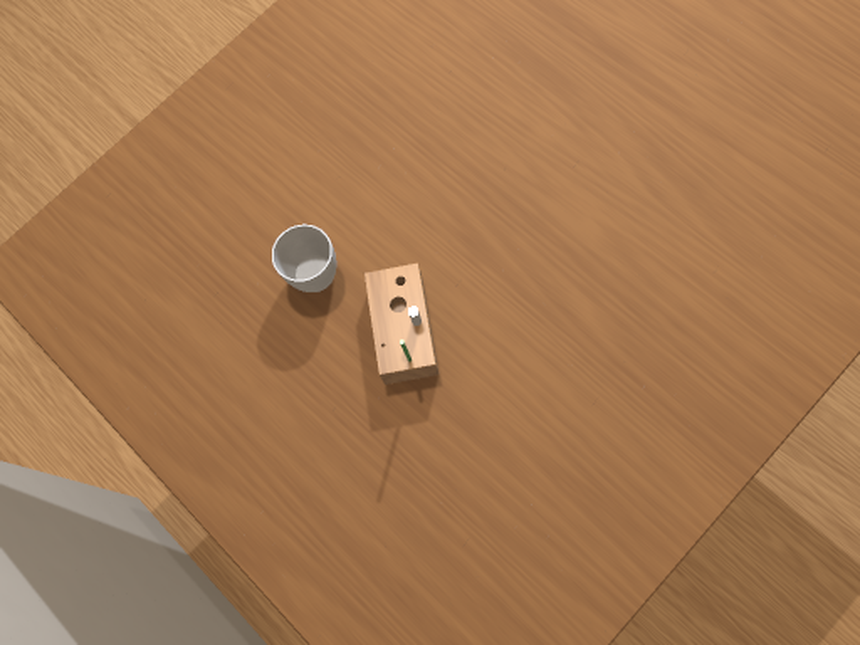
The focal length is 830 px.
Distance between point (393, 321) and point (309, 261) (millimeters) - 132 mm
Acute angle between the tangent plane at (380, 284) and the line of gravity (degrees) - 90 degrees
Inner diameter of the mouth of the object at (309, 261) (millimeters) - 59 mm
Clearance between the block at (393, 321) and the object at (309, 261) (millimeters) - 32 mm
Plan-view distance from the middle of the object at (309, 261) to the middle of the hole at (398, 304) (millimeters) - 109 mm
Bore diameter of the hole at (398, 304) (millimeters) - 17 mm
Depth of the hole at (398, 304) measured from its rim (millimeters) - 16 mm
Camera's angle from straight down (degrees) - 19 degrees
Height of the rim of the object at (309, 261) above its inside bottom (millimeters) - 56 mm
